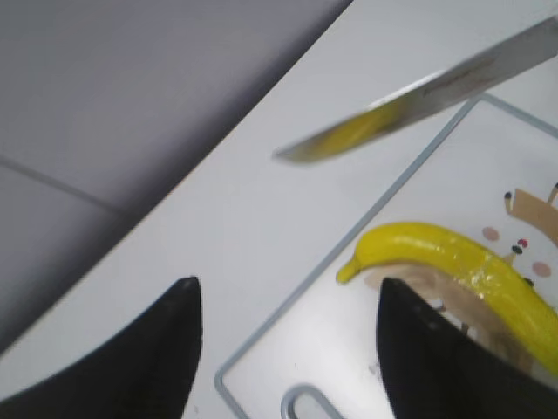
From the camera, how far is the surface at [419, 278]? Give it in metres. 0.349 metres
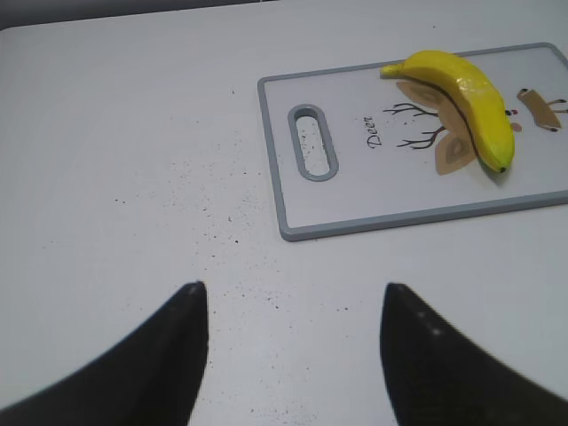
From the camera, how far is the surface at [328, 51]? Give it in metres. 0.546 metres
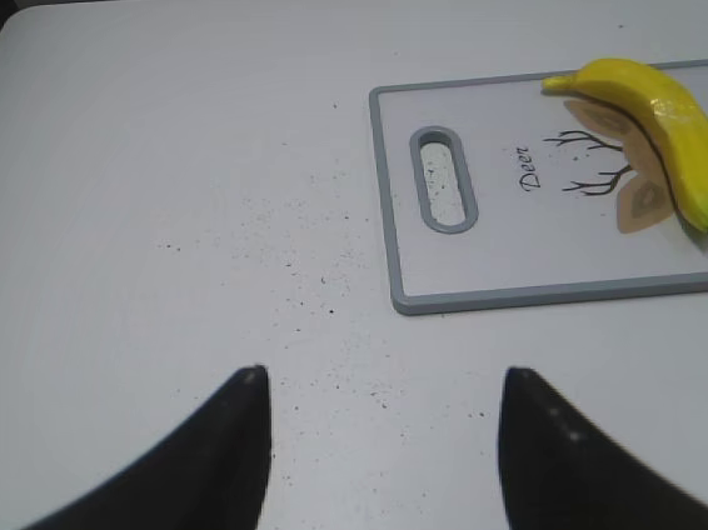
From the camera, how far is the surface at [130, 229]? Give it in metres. 0.446 metres
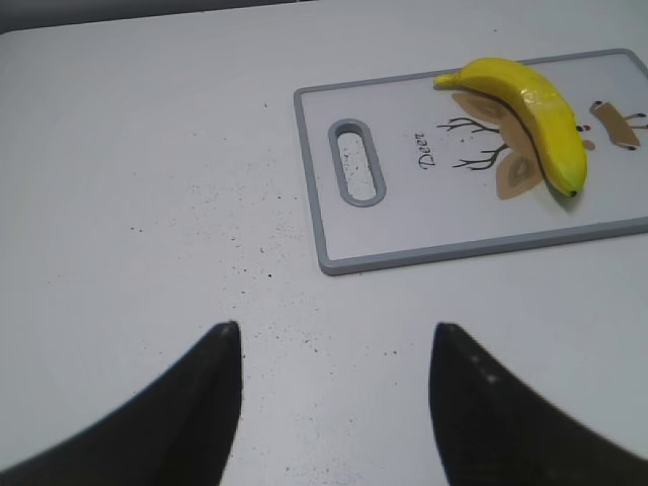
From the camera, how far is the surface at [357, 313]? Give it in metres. 0.366 metres
